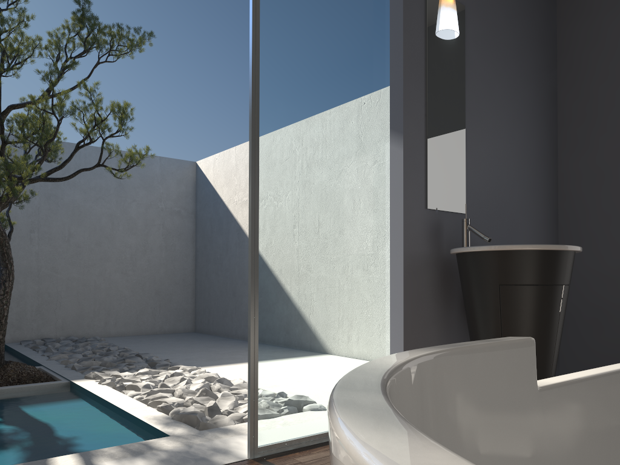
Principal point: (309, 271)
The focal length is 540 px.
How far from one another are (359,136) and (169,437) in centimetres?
187

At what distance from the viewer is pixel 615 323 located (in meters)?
3.61

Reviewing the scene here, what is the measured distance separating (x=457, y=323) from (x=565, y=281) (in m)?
0.73

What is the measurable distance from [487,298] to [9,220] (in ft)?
13.4

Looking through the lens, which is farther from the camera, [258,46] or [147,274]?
[147,274]

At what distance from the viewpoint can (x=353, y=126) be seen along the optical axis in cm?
285

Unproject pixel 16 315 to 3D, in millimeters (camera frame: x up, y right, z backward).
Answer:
(-585, -3873, -7056)

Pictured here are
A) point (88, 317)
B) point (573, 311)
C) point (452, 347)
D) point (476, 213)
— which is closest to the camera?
point (452, 347)

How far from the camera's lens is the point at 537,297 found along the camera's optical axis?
256 centimetres

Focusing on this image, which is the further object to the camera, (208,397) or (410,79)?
(208,397)

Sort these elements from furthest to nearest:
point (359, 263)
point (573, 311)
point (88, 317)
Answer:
1. point (88, 317)
2. point (573, 311)
3. point (359, 263)

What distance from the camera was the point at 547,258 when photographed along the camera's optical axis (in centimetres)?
254

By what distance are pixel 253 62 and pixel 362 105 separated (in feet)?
2.28

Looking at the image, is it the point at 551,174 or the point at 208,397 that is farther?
the point at 551,174

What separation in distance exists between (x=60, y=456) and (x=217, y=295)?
18.0ft

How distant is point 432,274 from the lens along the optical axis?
305cm

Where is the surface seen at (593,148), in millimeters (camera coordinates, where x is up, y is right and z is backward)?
(863, 1980, -3746)

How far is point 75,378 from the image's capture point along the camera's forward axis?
4.45 metres

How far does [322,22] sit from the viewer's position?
2725 millimetres

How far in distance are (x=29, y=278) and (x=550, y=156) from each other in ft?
21.2

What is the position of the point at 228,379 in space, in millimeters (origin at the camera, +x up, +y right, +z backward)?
(-893, -673, -4427)

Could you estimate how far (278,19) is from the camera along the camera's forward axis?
2.56m

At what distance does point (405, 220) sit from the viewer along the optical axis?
115 inches
